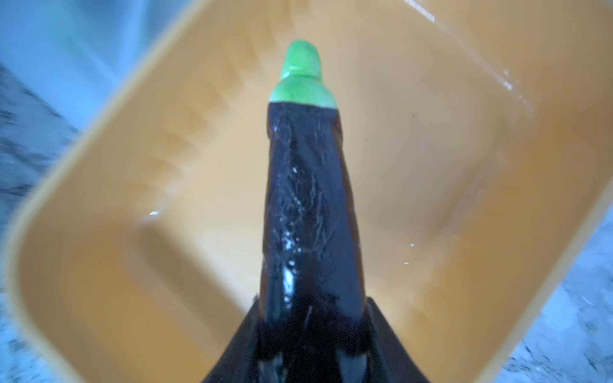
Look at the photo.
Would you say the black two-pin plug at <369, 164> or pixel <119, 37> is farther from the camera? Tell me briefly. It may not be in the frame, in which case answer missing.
missing
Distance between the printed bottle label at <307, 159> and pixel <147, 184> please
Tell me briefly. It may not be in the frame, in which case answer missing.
missing
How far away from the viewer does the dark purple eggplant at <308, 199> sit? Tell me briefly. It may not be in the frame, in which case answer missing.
0.069 m.
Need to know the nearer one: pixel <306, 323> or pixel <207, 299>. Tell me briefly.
Pixel <306, 323> is the nearer one.
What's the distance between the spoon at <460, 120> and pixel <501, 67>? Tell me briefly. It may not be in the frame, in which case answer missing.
missing
